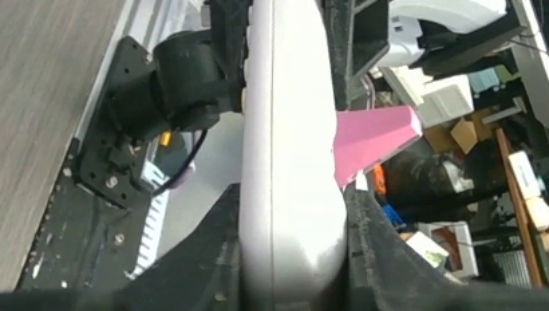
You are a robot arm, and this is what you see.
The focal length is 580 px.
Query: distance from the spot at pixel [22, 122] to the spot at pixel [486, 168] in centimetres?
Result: 351.7
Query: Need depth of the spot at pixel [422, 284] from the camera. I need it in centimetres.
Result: 7.9
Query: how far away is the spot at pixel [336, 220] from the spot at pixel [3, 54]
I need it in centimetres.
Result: 49.5
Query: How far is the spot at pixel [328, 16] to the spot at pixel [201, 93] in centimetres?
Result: 36.0
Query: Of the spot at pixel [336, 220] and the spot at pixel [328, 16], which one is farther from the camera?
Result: spot at pixel [328, 16]
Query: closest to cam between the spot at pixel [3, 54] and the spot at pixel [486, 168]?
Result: spot at pixel [3, 54]
